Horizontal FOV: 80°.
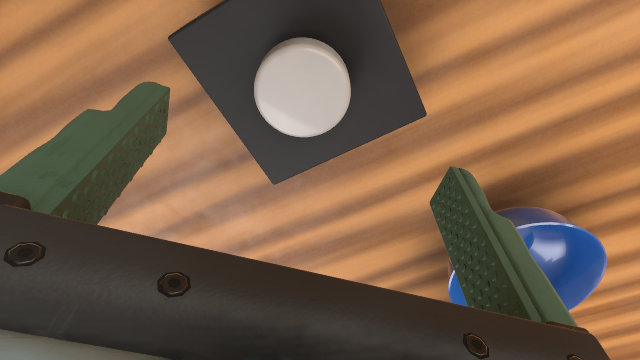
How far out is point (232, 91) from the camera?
0.867 ft

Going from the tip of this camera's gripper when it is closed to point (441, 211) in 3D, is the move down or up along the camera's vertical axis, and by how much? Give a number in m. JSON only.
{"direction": "down", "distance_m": 0.024}

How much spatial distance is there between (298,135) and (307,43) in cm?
5.8

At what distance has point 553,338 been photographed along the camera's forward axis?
7.2 cm

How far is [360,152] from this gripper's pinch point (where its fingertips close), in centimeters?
21.1

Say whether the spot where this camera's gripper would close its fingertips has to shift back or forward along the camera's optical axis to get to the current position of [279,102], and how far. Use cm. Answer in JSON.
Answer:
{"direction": "forward", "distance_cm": 8.5}

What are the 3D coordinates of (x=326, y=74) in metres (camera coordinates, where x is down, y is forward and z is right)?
(-0.062, 0.227, 0.004)

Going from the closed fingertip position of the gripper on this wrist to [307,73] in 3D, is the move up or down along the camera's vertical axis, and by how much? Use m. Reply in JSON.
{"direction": "up", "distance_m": 0.051}

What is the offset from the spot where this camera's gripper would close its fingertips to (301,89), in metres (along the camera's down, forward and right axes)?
(-0.043, 0.080, -0.008)

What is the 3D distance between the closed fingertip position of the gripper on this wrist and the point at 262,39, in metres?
0.126

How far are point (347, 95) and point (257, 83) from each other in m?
0.055

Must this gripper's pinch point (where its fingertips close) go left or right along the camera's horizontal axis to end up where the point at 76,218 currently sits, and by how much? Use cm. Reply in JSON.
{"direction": "left", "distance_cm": 5.4}

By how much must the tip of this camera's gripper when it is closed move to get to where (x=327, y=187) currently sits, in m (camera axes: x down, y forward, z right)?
(0.019, 0.229, 0.011)

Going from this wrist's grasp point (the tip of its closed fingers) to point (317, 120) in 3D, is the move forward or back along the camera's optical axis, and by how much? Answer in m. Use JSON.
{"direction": "forward", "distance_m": 0.091}

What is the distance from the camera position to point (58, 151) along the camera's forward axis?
0.092 meters

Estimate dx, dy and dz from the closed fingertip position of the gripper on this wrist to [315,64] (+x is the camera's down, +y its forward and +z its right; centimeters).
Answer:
(-5.5, 7.1, 0.1)

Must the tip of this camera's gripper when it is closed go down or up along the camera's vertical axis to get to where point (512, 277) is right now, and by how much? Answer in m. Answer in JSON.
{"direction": "down", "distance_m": 0.039}

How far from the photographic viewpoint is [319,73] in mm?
227

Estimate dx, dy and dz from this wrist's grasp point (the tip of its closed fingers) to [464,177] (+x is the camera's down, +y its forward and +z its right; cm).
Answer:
(1.1, -0.4, 5.9)

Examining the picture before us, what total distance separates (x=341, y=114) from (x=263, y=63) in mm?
56
